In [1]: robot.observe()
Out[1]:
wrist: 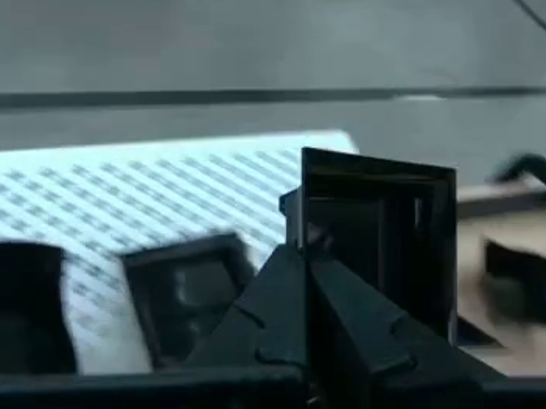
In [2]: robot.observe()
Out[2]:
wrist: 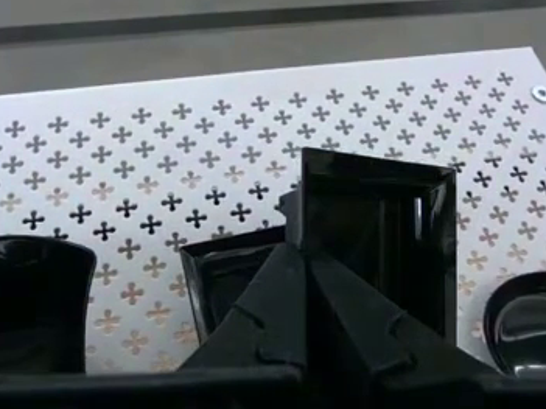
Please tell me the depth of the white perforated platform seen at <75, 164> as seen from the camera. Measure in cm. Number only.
18
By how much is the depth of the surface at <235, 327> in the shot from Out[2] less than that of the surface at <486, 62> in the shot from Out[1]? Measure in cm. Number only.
251
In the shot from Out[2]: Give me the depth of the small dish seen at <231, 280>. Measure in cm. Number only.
15
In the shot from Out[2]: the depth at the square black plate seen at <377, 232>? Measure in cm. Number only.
12
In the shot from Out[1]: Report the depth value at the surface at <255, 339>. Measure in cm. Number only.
7
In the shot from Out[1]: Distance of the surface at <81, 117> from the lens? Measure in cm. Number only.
161
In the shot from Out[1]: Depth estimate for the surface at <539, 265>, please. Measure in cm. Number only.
51
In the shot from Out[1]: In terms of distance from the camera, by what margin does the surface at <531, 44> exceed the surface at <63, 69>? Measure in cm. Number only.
111
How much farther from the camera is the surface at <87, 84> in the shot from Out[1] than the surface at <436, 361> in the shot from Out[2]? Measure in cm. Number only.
165
